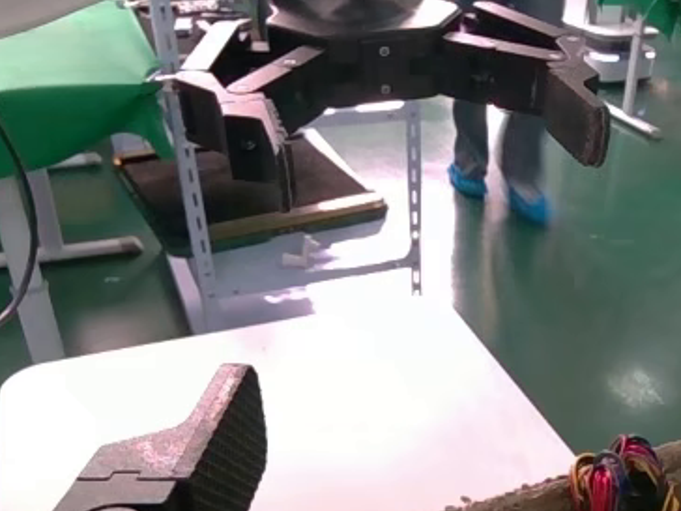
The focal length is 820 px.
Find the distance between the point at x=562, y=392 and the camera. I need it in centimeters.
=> 193.5 centimeters
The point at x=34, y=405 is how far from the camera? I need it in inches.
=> 37.4 inches
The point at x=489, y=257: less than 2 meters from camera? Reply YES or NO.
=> NO
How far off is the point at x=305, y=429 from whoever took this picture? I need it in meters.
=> 0.874 meters
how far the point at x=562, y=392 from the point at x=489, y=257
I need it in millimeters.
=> 732 millimeters
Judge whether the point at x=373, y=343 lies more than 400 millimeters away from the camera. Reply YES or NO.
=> YES
